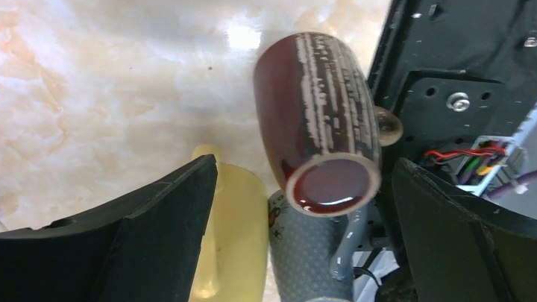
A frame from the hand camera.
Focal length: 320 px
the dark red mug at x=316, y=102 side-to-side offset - Right by 0.7 centimeters.
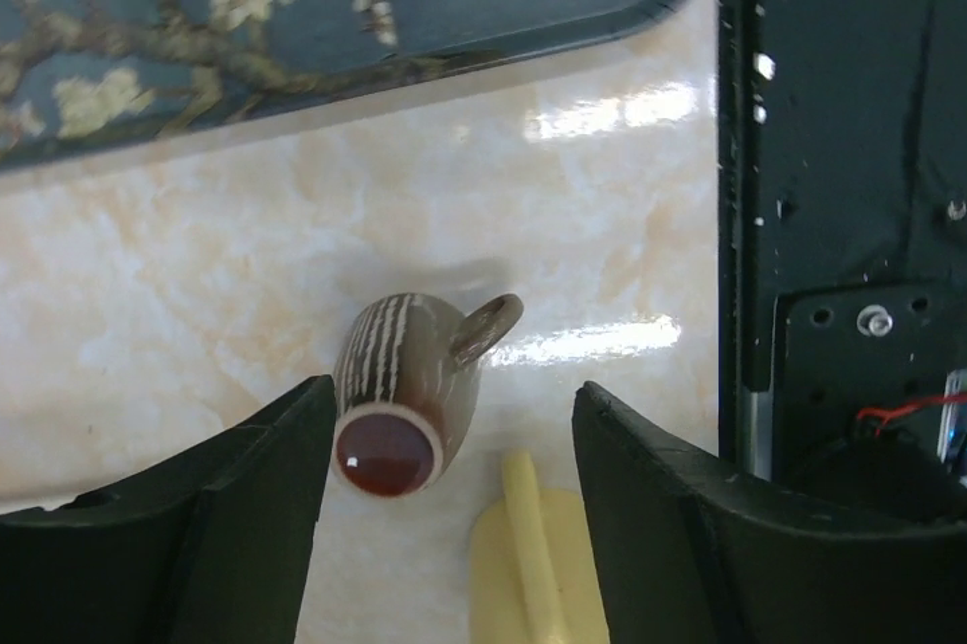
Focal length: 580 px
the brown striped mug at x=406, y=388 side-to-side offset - Left by 1.5 centimeters.
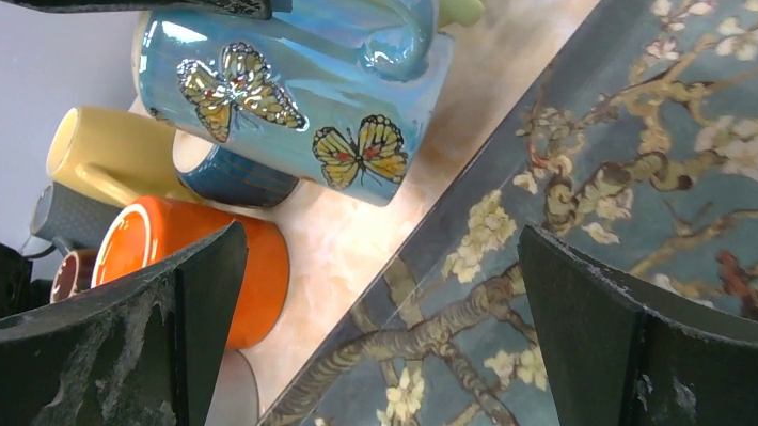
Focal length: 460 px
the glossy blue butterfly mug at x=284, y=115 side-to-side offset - Left by 3.7 centimeters.
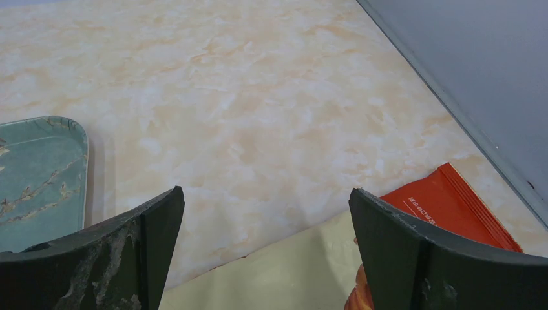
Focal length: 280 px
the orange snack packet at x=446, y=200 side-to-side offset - Right by 13.7 centimeters.
